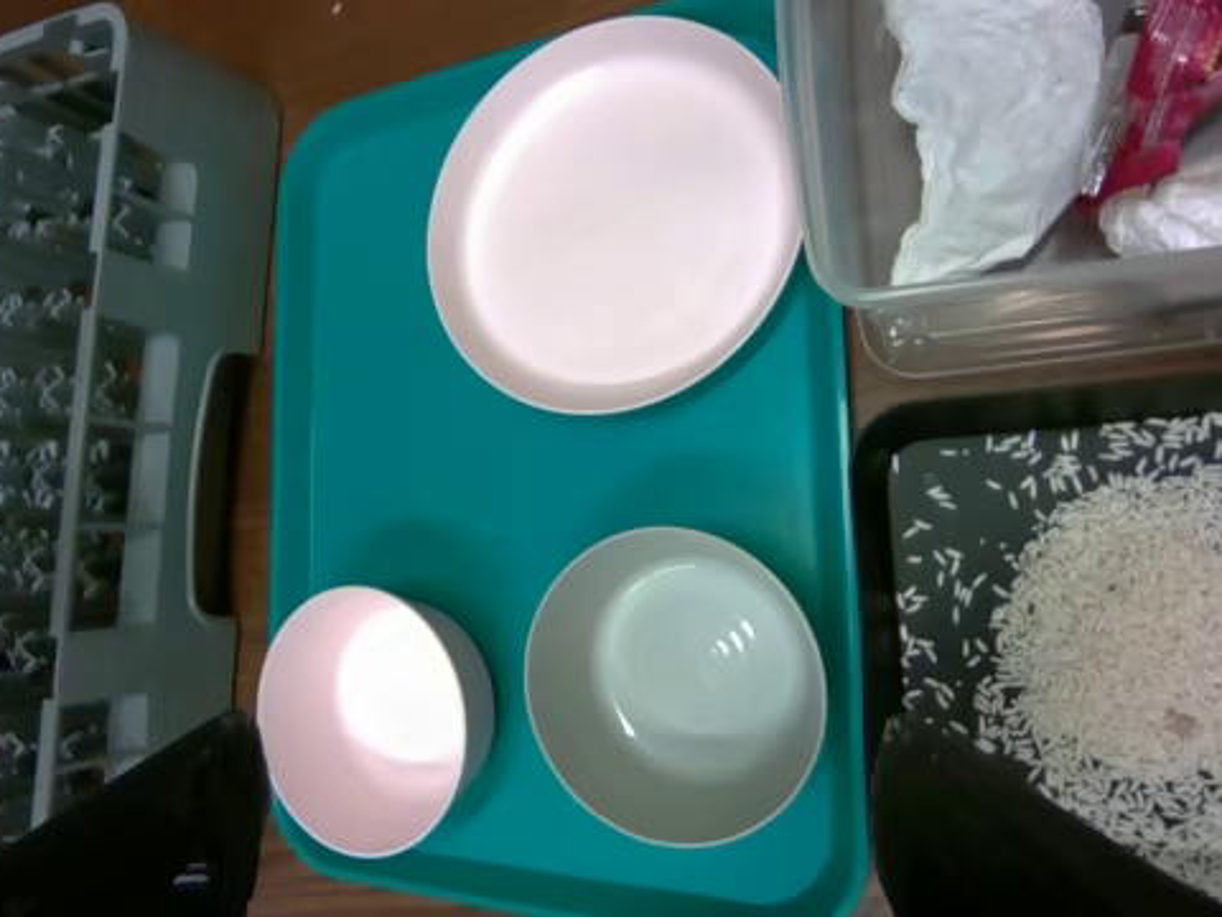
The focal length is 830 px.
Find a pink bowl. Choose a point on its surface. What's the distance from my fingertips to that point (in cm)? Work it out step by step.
Where the fingertips would meet: pixel (564, 759), depth ~ 9.5 cm
Pink bowl: pixel (378, 691), depth ~ 41.8 cm
Forward = object depth - fingertip depth = 41.8 - 9.5 = 32.3 cm
Right of the fingertips ~ -9.5 cm
Down from the fingertips ~ 8.5 cm
Total distance = sqrt(forward**2 + right**2 + down**2) = sqrt(32.3**2 + (-9.5)**2 + 8.5**2) = 34.7 cm
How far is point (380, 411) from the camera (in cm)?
44.5
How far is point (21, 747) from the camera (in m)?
0.507
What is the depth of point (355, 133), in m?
0.468
